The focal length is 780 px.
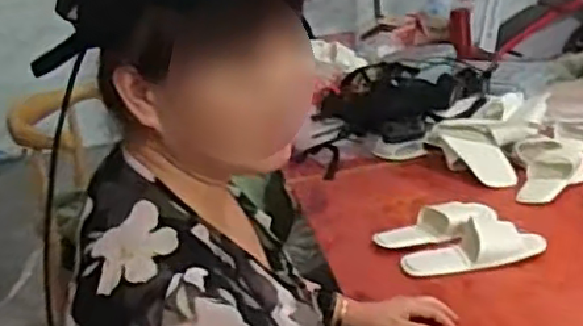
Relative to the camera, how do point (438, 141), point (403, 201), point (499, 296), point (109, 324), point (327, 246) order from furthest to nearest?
point (438, 141), point (403, 201), point (327, 246), point (499, 296), point (109, 324)

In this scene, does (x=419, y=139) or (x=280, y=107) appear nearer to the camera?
(x=280, y=107)

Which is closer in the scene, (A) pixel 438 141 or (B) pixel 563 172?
(B) pixel 563 172

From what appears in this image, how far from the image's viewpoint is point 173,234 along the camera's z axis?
0.718 metres

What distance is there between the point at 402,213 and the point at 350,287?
0.281 metres

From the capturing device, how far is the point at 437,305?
3.732 feet

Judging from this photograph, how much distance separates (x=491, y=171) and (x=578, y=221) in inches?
10.36

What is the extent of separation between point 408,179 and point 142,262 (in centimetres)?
107.5

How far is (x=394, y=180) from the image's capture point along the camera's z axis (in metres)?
1.708

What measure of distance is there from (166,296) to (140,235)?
83 mm

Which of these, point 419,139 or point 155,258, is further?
point 419,139

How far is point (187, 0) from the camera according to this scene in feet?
2.153

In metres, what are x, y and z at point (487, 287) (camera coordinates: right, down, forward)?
(0.316, 0.200, 1.256)

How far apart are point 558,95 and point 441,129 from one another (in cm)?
50.5

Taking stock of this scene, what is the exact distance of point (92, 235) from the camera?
74.9 cm

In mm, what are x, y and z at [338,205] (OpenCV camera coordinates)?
(98, 88, 1614)

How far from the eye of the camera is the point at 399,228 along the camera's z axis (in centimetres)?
146.3

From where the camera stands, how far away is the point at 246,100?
2.304 feet

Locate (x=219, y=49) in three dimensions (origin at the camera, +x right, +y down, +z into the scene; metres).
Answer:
(-0.062, -0.098, 0.676)

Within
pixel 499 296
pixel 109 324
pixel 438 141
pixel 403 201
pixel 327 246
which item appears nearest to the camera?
pixel 109 324

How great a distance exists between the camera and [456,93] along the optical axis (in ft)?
6.916

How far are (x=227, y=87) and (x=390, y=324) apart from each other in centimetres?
56.0

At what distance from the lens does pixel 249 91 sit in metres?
0.699
